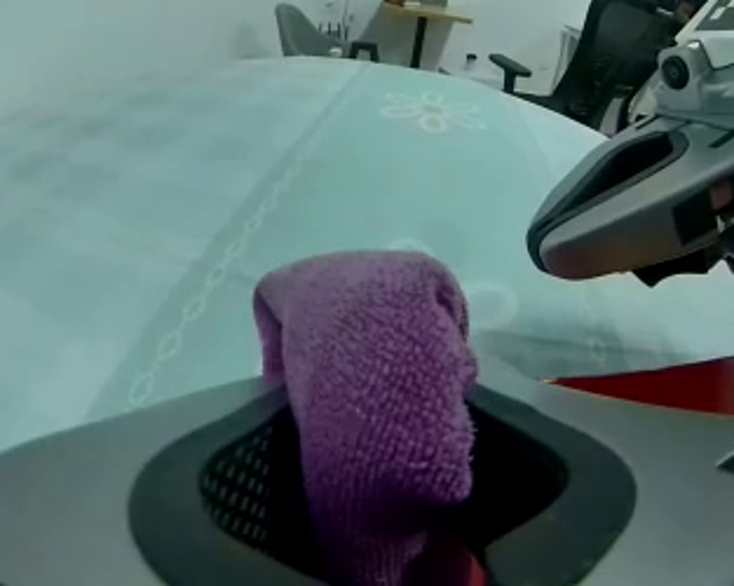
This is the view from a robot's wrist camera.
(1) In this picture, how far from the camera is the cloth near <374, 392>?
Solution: It's about 7.8 cm away.
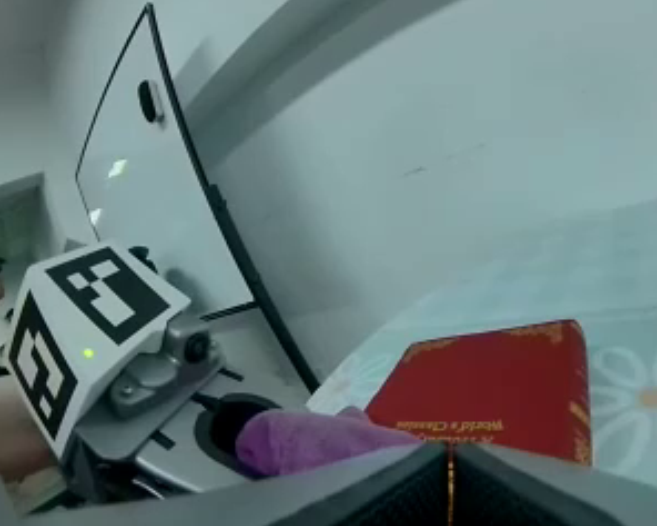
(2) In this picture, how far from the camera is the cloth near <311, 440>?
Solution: It's about 15.0 cm away.
